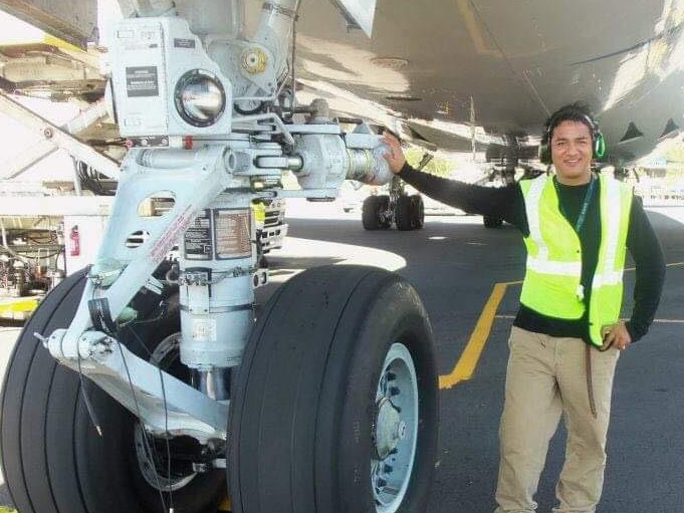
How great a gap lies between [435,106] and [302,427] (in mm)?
5920

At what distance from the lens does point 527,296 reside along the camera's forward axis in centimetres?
305

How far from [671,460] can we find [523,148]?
7.46 meters

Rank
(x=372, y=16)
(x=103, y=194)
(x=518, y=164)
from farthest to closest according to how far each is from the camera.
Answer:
(x=518, y=164)
(x=103, y=194)
(x=372, y=16)

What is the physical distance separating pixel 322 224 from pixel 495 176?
691 centimetres

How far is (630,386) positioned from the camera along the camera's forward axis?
5038mm

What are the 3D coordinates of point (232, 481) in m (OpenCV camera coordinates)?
(-0.32, 0.66, 2.37)

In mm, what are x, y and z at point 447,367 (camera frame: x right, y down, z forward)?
(725, 767, 5523)

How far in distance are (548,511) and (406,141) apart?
32.8 ft

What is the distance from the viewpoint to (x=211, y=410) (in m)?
2.61

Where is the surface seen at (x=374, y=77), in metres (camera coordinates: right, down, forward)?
(0.27, -1.46, 6.68)

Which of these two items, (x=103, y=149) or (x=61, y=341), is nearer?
(x=61, y=341)

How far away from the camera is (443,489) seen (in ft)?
11.5

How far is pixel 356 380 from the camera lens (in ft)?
7.76

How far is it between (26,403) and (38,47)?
5375mm

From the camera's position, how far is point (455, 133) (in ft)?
32.8

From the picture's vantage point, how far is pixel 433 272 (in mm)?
10414

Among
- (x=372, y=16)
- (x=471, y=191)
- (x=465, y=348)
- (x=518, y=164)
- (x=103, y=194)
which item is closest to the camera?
(x=372, y=16)

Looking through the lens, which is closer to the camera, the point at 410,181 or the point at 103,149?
the point at 410,181

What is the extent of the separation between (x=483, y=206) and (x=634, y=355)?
319cm

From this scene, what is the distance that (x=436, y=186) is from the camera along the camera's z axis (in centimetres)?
327

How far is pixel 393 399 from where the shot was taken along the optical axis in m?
2.98

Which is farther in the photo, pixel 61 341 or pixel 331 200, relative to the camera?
pixel 331 200
